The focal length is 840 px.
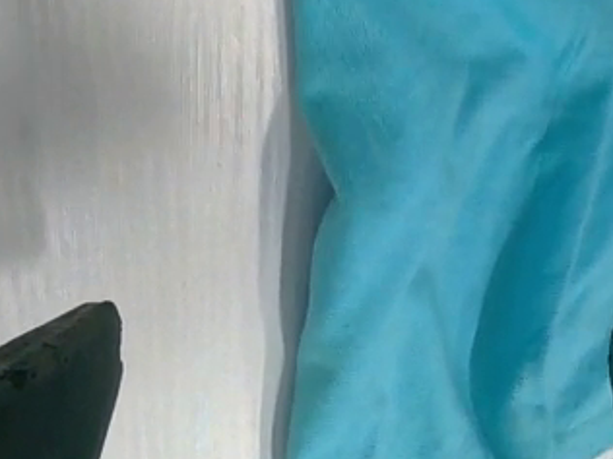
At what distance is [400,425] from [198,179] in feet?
0.342

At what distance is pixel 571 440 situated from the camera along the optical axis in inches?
11.94

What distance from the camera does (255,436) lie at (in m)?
0.220

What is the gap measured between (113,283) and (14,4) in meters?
0.061

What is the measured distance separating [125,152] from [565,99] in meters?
0.127

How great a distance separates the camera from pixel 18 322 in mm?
170

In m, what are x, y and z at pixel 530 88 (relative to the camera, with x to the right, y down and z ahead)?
(0.060, -0.039, 0.219)

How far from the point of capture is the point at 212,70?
0.171 metres

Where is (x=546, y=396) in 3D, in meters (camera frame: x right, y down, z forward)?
(0.076, 0.053, 0.264)

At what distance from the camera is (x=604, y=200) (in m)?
0.259

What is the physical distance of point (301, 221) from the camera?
0.199 meters

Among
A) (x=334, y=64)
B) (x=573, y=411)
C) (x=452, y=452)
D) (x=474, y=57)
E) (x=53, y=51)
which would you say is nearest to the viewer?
(x=53, y=51)

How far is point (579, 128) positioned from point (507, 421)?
0.094 meters

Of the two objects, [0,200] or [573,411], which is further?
[573,411]

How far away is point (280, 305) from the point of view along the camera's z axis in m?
0.206

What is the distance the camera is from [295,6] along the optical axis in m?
0.173

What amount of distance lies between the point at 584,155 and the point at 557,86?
0.025 metres

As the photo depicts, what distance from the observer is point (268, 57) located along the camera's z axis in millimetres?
176

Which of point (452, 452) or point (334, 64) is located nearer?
point (334, 64)

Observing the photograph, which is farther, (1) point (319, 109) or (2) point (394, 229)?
(2) point (394, 229)

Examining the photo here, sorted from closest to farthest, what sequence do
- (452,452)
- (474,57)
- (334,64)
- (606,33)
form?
1. (334,64)
2. (474,57)
3. (606,33)
4. (452,452)

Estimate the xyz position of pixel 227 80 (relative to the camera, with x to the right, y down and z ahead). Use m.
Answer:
(-0.017, -0.032, 0.174)

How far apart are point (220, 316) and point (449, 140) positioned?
0.236 ft
